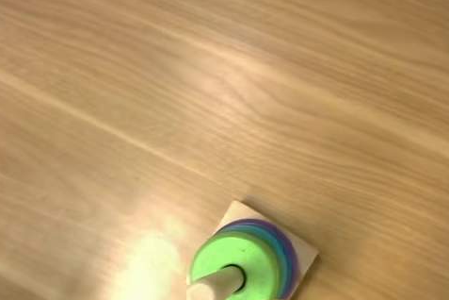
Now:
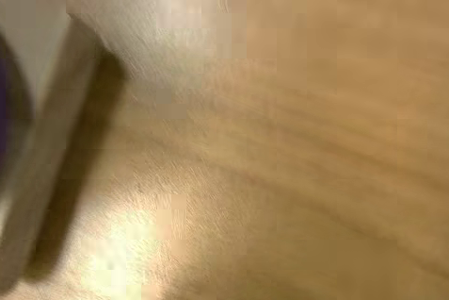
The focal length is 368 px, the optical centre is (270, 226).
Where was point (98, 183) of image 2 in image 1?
[305, 295]
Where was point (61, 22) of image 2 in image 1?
[316, 251]
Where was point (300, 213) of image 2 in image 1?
out of view
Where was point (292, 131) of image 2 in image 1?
[377, 290]
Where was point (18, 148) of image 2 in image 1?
[294, 287]
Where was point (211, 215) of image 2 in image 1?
out of view
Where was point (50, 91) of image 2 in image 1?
[306, 270]
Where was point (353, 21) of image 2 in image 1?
[403, 257]
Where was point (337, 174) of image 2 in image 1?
out of view
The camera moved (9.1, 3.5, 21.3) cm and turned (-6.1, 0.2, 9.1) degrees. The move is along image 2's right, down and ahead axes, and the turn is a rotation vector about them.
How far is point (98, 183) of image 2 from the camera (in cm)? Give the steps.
In image 1: (305, 295)
Lens distortion: small
Corrected for the turn = (305, 295) rotated by (6.1, -0.2, -9.1) degrees = (311, 249)
Disparity in x = 311 - 98 = 213 px
Pixels from centre = 311 - 270 = 41 px
Depth = (focal length * move right - pixels from centre * move ahead) / disparity = (368 * 9.1 - 41 * 21.3) / 213 = (3348.8 - 873.3) / 213 = 2475.5 / 213 = 11.6 cm
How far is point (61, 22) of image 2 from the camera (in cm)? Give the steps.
In image 1: (316, 251)
Lens distortion: small
Corrected for the turn = (316, 251) rotated by (6.1, -0.2, -9.1) degrees = (315, 204)
Disparity in x = 315 - 61 = 254 px
Pixels from centre = 315 - 270 = 45 px
Depth = (focal length * move right - pixels from centre * move ahead) / disparity = (368 * 9.1 - 45 * 21.3) / 254 = (3348.8 - 958.5) / 254 = 2390.3 / 254 = 9.4 cm
